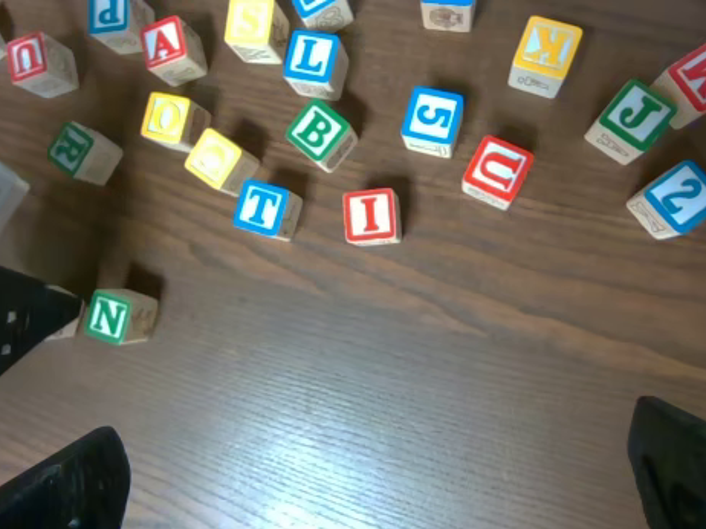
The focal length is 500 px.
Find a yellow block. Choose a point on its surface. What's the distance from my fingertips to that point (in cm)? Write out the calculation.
Where the fingertips would meet: at (359, 454), depth ≈ 9.5 cm
Yellow block: at (550, 38), depth ≈ 27.2 cm
Forward = object depth - fingertip depth = 27.2 - 9.5 = 17.7 cm
Right of the fingertips ≈ 10.6 cm
Down from the fingertips ≈ -16.4 cm
Total distance = √(forward² + right² + down²) = √(17.7² + 10.6² + (-16.4)²) = 26.4 cm
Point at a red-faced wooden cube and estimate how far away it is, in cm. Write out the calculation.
Position in the image: (40, 58)
Edge pixels: (36, 32), (47, 97)
Span in the image = √((47 - 36)² + (97 - 32)²) = 66 px
True span ≈ 4.4 cm
Depth = focal length × true span / span in the image = 500 × 4.4 / 66 = 33.3 cm
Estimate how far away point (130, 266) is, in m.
0.353
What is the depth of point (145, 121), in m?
0.320
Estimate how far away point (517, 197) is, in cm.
30.3
